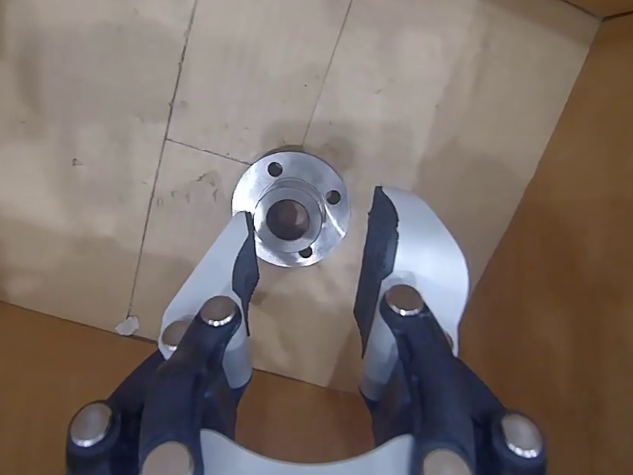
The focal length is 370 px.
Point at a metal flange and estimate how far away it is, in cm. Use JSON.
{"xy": [291, 219], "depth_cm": 17.5}
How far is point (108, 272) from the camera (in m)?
0.191
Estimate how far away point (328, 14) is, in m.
0.157
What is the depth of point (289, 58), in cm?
16.3
